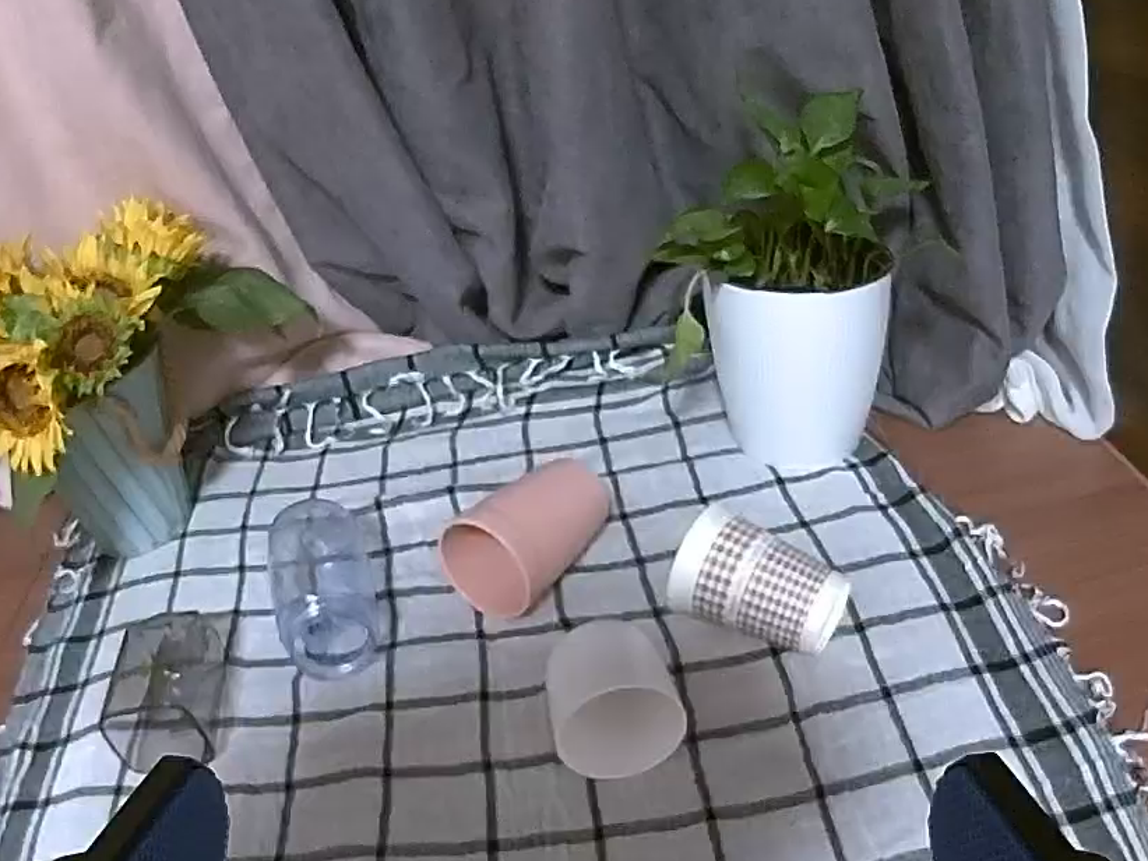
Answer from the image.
Question: Is a small rightward camera yaw a good way to centre the white plant pot @ (x=800, y=359)? Format: JSON
Answer: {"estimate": "yes"}

Question: If a cursor that belongs on the patterned paper cup @ (x=731, y=572) sat on the pink cup @ (x=530, y=529) instead, which way would it be off, right or left? Format: JSON
Answer: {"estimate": "left"}

Question: Is a leftward move in the image the correct choice for getting from the patterned paper cup @ (x=731, y=572) to the pink cup @ (x=530, y=529)? Format: JSON
Answer: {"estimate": "yes"}

